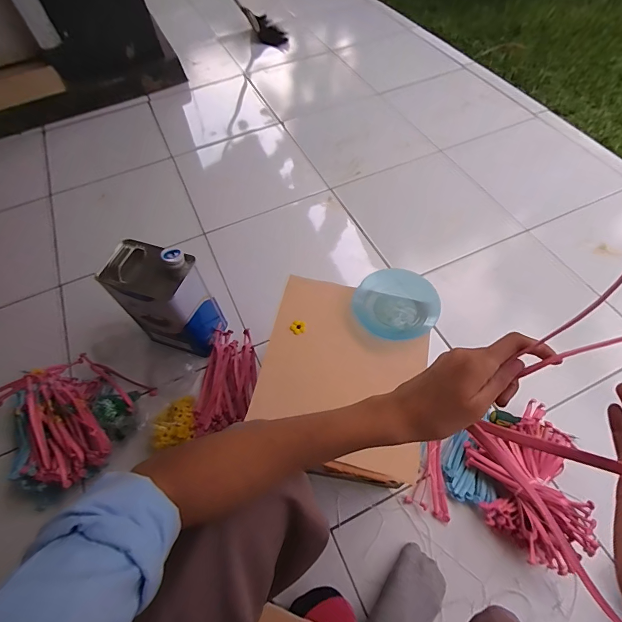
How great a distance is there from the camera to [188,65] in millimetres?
1542

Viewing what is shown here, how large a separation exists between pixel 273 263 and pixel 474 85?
3.317 feet

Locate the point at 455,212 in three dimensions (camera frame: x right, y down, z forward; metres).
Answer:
(0.434, -0.295, 1.089)

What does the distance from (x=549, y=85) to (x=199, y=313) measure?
185.8 centimetres

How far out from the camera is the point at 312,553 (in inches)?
15.79

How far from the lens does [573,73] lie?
1659mm

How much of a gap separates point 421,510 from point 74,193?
4.016 ft

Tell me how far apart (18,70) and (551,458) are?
1.791m

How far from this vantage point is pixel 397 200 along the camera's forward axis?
111.3 centimetres

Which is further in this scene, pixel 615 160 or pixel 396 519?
pixel 615 160

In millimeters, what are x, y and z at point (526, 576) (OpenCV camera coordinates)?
(348, 429, 584)

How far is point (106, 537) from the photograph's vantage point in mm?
959

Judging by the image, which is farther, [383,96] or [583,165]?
[383,96]

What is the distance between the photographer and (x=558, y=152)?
3.702 ft

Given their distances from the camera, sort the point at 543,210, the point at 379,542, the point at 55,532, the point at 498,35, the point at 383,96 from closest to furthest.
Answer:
the point at 379,542 → the point at 55,532 → the point at 543,210 → the point at 383,96 → the point at 498,35

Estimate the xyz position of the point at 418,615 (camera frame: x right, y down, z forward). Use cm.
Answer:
(16.0, 45.3, 53.8)

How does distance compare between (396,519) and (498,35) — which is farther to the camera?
(498,35)

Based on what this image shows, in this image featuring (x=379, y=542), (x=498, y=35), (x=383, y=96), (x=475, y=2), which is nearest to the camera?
(x=379, y=542)

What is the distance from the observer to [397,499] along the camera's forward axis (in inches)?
25.57

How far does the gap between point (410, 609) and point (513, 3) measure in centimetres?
262.6

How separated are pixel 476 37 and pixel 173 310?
82.29 inches

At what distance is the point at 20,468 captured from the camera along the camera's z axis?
796mm

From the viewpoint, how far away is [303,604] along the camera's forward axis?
0.532 m
